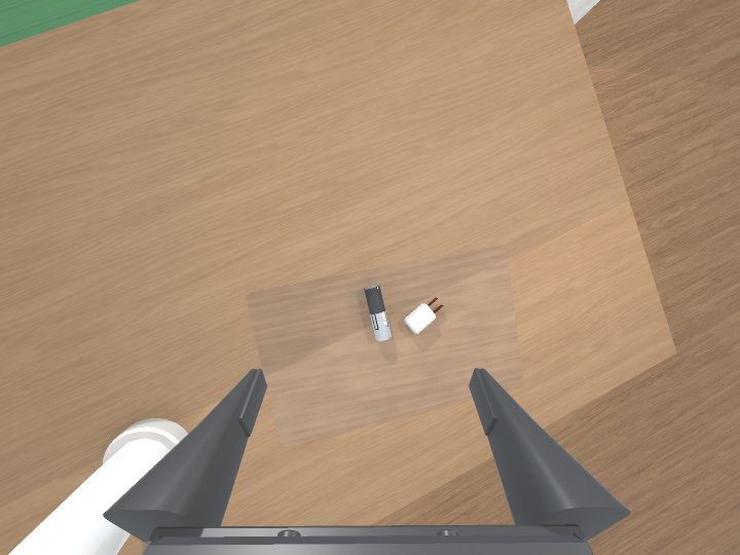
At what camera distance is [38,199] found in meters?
0.31

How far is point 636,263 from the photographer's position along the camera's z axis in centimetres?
41.8

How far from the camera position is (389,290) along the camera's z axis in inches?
14.45

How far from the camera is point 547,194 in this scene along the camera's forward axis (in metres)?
0.39

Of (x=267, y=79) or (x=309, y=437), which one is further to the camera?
(x=309, y=437)

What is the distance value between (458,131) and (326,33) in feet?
0.67

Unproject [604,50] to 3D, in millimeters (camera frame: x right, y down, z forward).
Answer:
(1073, -1035, 1245)

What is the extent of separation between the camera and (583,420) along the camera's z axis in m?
1.38

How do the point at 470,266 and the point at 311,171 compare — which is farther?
the point at 470,266

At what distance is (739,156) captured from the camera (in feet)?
4.55

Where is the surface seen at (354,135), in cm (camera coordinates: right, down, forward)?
(-2.0, -18.1, 34.7)

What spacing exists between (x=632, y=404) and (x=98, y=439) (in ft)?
6.75

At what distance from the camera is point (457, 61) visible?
358 mm

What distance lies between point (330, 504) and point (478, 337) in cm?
31.1

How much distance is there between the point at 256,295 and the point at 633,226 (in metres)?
0.56

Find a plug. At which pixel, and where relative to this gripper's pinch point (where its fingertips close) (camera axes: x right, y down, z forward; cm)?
(421, 317), offset (6.9, 1.1, 24.6)

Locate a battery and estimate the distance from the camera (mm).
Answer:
[377,312], 346 mm

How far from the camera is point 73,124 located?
1.000 ft
